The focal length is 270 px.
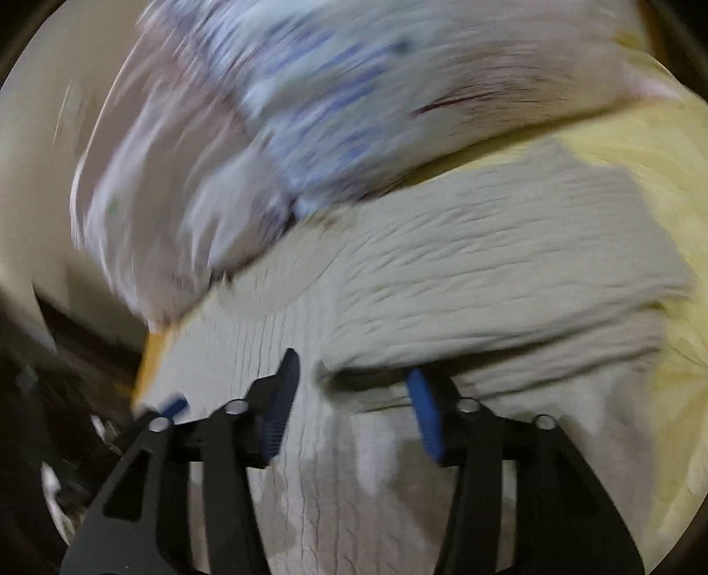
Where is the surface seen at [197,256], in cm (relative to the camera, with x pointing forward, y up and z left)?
(32.7, 4.5, 21.3)

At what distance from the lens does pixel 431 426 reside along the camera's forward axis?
0.07m

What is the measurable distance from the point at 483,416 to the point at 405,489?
6.2 cm

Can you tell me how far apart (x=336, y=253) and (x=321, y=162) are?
0.273 ft

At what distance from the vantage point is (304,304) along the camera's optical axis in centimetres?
20.4

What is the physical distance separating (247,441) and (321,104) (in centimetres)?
22.4

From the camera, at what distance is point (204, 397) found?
0.23 metres

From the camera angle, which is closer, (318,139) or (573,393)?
(573,393)

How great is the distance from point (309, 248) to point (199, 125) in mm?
196

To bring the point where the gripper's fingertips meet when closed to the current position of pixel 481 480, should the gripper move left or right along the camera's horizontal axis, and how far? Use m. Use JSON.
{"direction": "right", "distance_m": 0.030}

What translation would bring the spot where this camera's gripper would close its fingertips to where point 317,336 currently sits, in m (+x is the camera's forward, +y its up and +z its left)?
(0.048, 0.005, 0.024)

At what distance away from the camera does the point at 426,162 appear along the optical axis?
21.7cm

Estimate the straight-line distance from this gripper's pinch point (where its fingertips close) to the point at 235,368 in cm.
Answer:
14.5

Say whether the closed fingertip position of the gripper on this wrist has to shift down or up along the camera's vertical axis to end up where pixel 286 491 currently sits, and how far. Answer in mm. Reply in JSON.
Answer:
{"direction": "down", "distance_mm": 87}

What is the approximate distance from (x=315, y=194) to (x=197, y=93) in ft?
0.62

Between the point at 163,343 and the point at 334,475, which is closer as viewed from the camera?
the point at 334,475

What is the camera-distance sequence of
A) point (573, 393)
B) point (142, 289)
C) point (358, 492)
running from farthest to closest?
point (142, 289)
point (358, 492)
point (573, 393)

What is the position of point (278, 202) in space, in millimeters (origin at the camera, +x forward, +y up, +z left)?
(284, 96, 83)

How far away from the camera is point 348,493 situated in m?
0.11

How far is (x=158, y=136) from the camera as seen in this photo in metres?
0.21

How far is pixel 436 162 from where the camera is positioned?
216 millimetres

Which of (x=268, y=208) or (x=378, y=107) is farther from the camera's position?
(x=268, y=208)

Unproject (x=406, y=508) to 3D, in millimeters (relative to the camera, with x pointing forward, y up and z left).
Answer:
(91, -99, -24)

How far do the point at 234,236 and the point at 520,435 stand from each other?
32.3 cm

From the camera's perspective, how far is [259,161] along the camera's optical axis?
10.28 inches

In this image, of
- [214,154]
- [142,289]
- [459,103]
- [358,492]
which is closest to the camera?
[358,492]

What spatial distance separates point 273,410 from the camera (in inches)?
3.15
